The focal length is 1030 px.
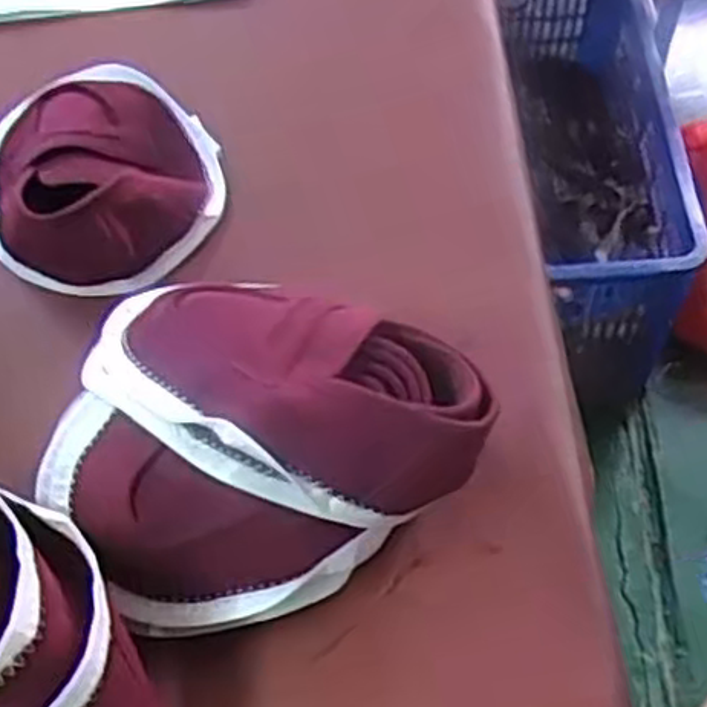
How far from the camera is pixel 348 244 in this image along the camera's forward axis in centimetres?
90.4

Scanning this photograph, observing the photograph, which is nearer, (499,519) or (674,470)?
(499,519)

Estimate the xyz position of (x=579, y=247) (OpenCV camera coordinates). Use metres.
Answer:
(0.321, -0.150, 1.476)

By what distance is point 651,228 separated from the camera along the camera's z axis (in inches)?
60.70

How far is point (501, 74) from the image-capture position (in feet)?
2.939

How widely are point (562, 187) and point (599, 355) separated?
0.265 meters

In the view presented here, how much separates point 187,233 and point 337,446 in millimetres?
285

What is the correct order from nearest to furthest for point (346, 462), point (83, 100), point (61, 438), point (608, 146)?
point (346, 462)
point (61, 438)
point (83, 100)
point (608, 146)

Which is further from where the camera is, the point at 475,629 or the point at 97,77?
the point at 97,77

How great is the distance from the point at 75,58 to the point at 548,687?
0.699m

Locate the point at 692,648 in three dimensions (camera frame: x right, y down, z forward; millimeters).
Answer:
(455, 395, 1358)

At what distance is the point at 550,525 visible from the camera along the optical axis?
0.634m

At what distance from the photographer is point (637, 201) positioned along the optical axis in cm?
160.5

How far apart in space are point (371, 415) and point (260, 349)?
80mm

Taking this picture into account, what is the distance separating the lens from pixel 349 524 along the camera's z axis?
0.559 m

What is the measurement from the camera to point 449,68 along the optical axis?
0.889 metres

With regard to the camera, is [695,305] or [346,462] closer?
[346,462]

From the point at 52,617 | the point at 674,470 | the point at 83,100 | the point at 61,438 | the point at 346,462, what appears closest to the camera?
the point at 52,617

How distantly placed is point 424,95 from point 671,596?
32.81 inches

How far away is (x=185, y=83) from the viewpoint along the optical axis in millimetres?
881

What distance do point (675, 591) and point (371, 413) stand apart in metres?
0.995

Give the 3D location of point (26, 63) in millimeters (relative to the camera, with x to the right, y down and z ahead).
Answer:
(-295, -261, 940)

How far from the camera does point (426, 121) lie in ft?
2.896
